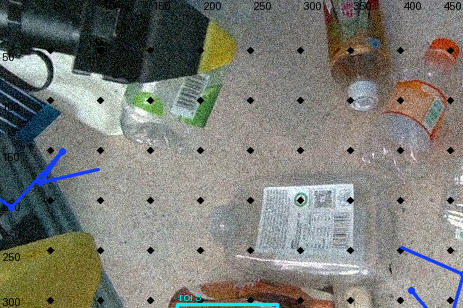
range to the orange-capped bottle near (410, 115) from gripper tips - 26.9 cm
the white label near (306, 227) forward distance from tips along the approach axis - 17.7 cm
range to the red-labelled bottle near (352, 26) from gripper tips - 35.0 cm
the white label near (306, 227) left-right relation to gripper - Right
